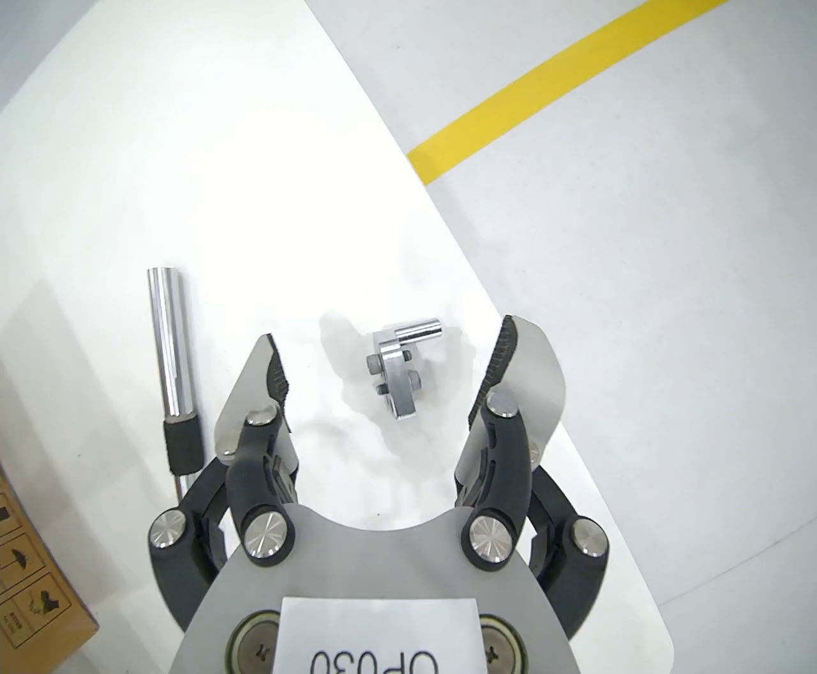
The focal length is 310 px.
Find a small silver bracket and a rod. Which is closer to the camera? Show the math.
Small silver bracket: at (396, 372), depth: about 14.1 cm
Rod: at (166, 345), depth: about 17.2 cm
Depths: 14.1 < 17.2
Closer: small silver bracket
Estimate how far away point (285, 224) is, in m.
0.171
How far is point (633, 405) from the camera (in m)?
0.750
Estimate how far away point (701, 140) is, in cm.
70.5
